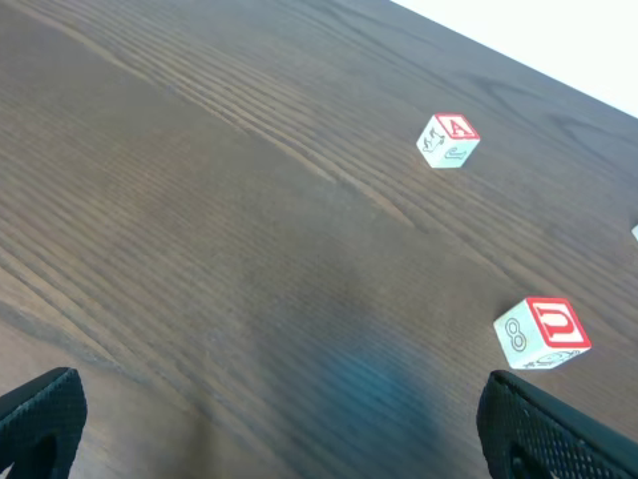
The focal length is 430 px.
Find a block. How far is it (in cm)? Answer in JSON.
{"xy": [538, 330], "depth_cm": 23.0}
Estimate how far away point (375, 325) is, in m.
0.241
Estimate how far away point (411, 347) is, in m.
0.238
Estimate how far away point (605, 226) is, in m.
0.348
